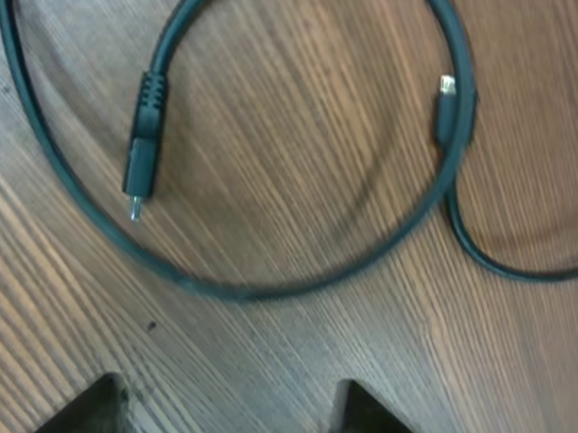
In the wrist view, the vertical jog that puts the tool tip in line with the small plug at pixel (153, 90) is 4 centimeters up.
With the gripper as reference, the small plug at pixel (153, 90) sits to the left.
